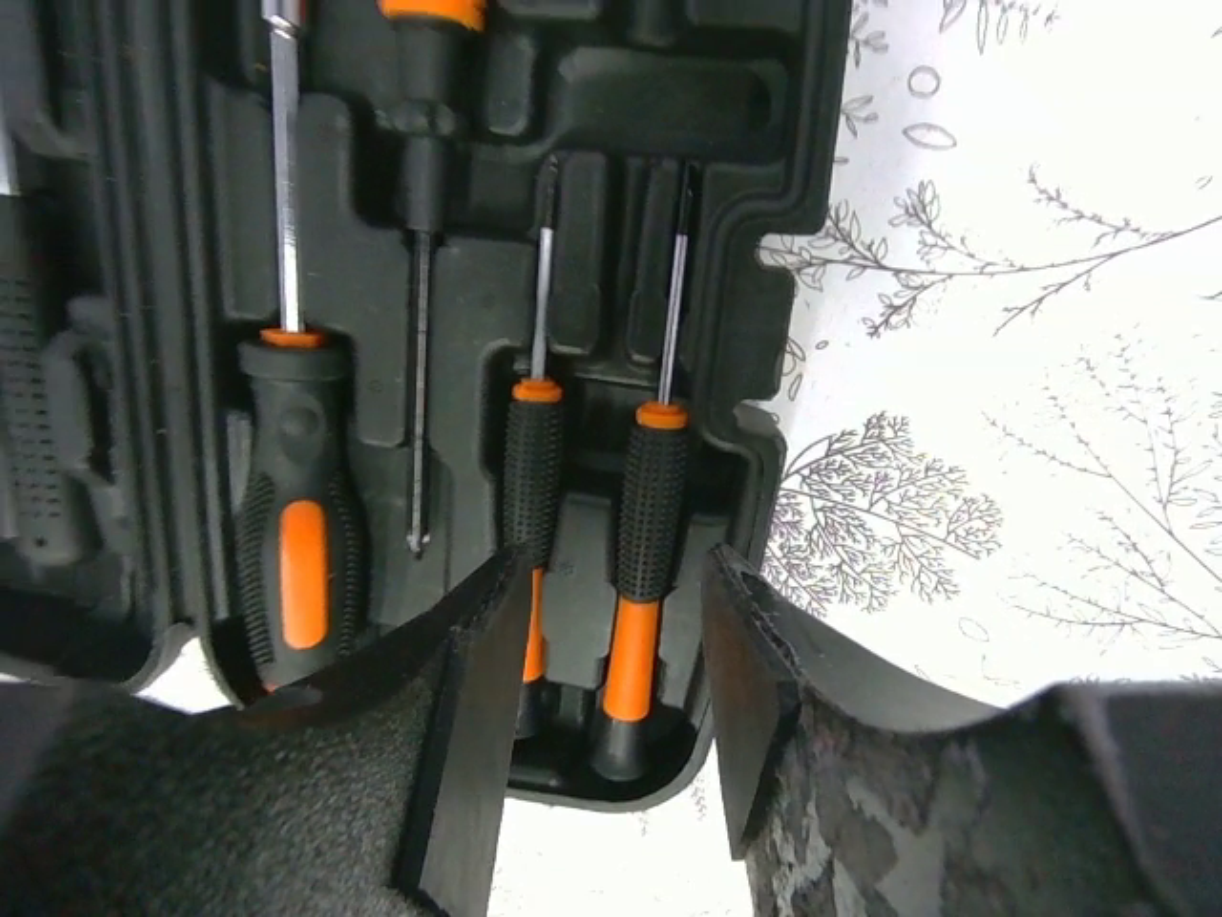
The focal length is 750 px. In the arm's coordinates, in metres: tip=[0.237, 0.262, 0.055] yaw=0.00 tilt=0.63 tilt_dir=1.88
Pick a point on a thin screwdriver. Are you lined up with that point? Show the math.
Thin screwdriver: at (655, 472)
Where the gripper would land if lowered vertically: (640, 516)
Gap right in the image ≈ 0.003 m
Gap up in the image ≈ 0.011 m
Image right, in the arm's axes = (cos(yaw), sin(yaw)) = (cos(0.00), sin(0.00)) = (1.000, 0.000)
Image up, in the arm's axes = (-sin(yaw), cos(yaw)) = (0.000, 1.000)
Move = gap right × image right + gap up × image up = 0.003 × (1.000, 0.000) + 0.011 × (0.000, 1.000) = (0.003, 0.011) m
Target = tip + move = (0.237, 0.262) + (0.003, 0.011) = (0.240, 0.273) m
Length of the move = √(0.003² + 0.011²) = 0.011 m
Lined up (within 0.02 m)? 0.011 < 0.02, so yes
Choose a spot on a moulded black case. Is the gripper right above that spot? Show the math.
Moulded black case: at (149, 142)
Where the gripper would land if lowered vertically: (640, 516)
Gap right in the image ≈ -0.115 m
Gap up in the image ≈ 0.085 m
Image right, in the arm's axes = (cos(yaw), sin(yaw)) = (cos(0.00), sin(0.00)) = (1.000, 0.000)
Image up, in the arm's axes = (-sin(yaw), cos(yaw)) = (0.000, 1.000)
Move = gap right × image right + gap up × image up = -0.115 × (1.000, 0.000) + 0.085 × (0.000, 1.000) = (-0.115, 0.085) m
Target = tip + move = (0.237, 0.262) + (-0.115, 0.085) = (0.122, 0.347) m
Length of the move = √((-0.115)² + 0.085²) = 0.143 m
Lined up (within 0.02 m)? 0.143 ≥ 0.02, so no
